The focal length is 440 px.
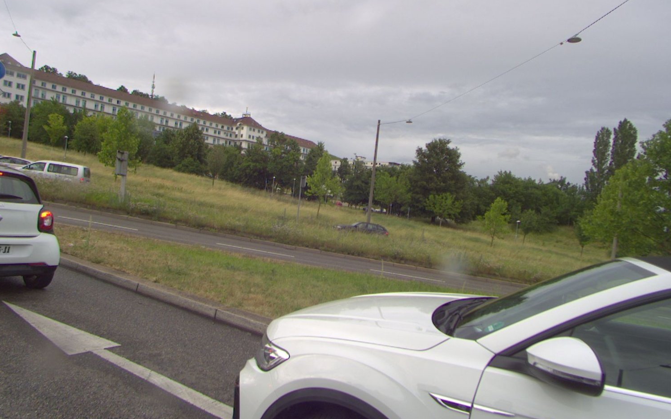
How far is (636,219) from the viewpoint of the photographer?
93.4 feet

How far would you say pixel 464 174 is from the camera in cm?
7830

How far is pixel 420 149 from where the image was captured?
257ft

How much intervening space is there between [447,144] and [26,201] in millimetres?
77045

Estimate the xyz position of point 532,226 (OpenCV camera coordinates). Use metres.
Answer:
(30.97, 2.50, 71.92)

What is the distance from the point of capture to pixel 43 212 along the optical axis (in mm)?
5383

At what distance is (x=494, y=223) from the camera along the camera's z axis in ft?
164

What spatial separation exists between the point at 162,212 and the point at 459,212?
2228 inches

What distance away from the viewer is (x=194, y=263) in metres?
9.23

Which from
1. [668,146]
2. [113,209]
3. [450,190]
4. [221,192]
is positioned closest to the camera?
[113,209]

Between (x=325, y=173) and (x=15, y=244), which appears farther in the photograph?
(x=325, y=173)

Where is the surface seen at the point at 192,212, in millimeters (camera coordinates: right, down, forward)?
(-7708, 144, 23484)

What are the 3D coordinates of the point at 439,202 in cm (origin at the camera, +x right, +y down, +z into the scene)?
(1609, -112, 6993)

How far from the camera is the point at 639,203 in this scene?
27674mm

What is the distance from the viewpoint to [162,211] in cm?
2077

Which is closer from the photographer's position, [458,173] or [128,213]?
[128,213]

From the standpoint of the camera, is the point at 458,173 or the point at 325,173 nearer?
the point at 325,173

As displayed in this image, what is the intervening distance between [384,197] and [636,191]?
141 feet

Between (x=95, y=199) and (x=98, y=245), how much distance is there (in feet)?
40.0

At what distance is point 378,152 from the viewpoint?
43368 millimetres

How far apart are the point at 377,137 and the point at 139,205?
27.2 metres

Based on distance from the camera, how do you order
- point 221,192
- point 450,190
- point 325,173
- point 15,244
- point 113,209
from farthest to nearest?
1. point 450,190
2. point 221,192
3. point 325,173
4. point 113,209
5. point 15,244

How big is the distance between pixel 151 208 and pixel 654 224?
2997 cm
